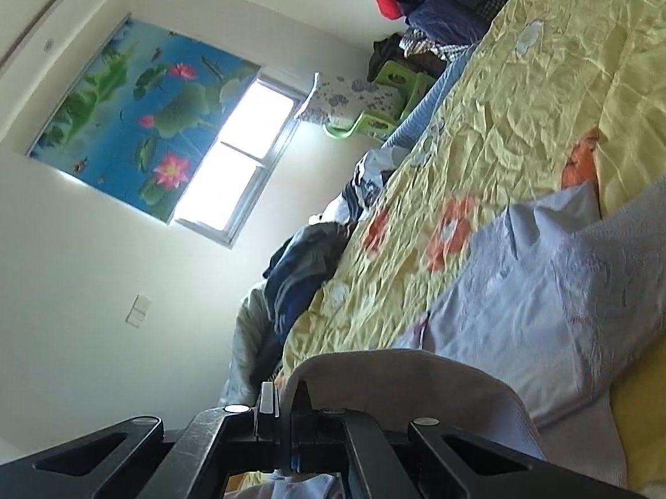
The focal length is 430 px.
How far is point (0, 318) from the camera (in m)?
2.27
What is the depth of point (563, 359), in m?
0.18
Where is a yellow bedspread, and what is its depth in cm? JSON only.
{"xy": [598, 48], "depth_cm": 23.2}
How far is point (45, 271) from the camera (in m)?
2.33
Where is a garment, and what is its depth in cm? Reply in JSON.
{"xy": [295, 273], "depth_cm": 99.4}
